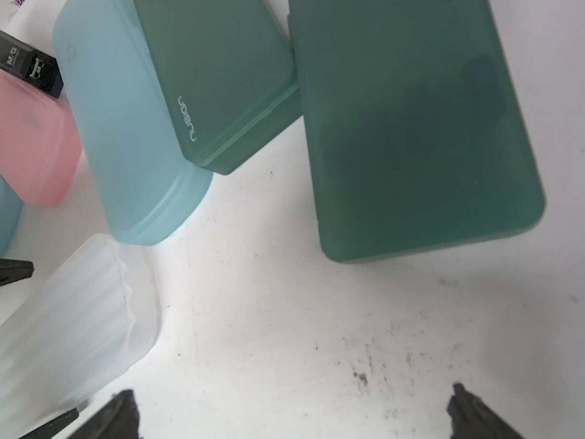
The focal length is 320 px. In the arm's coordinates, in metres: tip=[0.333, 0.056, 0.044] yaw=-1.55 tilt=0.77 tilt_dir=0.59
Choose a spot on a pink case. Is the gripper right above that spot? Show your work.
Pink case: at (23, 137)
Spot straight below the gripper: (343, 378)
Offset right in the picture ~ -0.261 m
Offset up in the picture ~ 0.144 m
Picture right, in the arm's axes = (cos(yaw), sin(yaw)) = (cos(-1.55), sin(-1.55)) = (0.021, -1.000)
Picture up, in the arm's axes = (-sin(yaw), cos(yaw)) = (1.000, 0.021)
Move = offset right * picture right + offset up * picture up = -0.261 * (0.021, -1.000) + 0.144 * (1.000, 0.021) = (0.139, 0.264) m
New position = tip + move = (0.333, 0.056) + (0.139, 0.264) = (0.472, 0.320) m
Length of the move = sqrt(0.139**2 + 0.264**2) = 0.298 m
Lined up (within 0.02 m)? 0.298 >= 0.02, so no
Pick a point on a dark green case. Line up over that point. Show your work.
Dark green case: at (215, 44)
Spot straight below the gripper: (343, 378)
Offset right in the picture ~ -0.056 m
Offset up in the picture ~ 0.146 m
Picture right, in the arm's axes = (cos(yaw), sin(yaw)) = (cos(-1.55), sin(-1.55)) = (0.021, -1.000)
Picture up, in the arm's axes = (-sin(yaw), cos(yaw)) = (1.000, 0.021)
Move = offset right * picture right + offset up * picture up = -0.056 * (0.021, -1.000) + 0.146 * (1.000, 0.021) = (0.145, 0.059) m
New position = tip + move = (0.333, 0.056) + (0.145, 0.059) = (0.478, 0.115) m
Length of the move = sqrt(0.145**2 + 0.059**2) = 0.157 m
Lined up to begin with (within 0.02 m)? 0.157 >= 0.02, so no
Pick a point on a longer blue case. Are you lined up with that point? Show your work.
Longer blue case: at (125, 117)
Spot straight below the gripper: (343, 378)
Offset right in the picture ~ -0.133 m
Offset up in the picture ~ 0.132 m
Picture right, in the arm's axes = (cos(yaw), sin(yaw)) = (cos(-1.55), sin(-1.55)) = (0.021, -1.000)
Picture up, in the arm's axes = (-sin(yaw), cos(yaw)) = (1.000, 0.021)
Move = offset right * picture right + offset up * picture up = -0.133 * (0.021, -1.000) + 0.132 * (1.000, 0.021) = (0.129, 0.136) m
New position = tip + move = (0.333, 0.056) + (0.129, 0.136) = (0.462, 0.192) m
Length of the move = sqrt(0.129**2 + 0.136**2) = 0.187 m
Lined up (within 0.02 m)? 0.187 >= 0.02, so no
